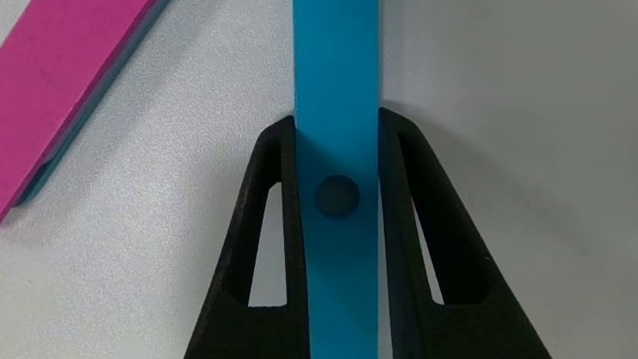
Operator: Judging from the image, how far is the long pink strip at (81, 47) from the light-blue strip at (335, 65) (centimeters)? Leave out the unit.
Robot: 5.2
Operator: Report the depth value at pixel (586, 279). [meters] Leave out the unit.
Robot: 0.136
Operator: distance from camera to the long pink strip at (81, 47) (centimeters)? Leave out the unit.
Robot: 11.1
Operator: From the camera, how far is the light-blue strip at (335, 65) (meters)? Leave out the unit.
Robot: 0.117
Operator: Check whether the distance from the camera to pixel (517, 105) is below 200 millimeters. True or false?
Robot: true
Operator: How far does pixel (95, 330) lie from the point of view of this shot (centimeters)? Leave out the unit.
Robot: 13.2
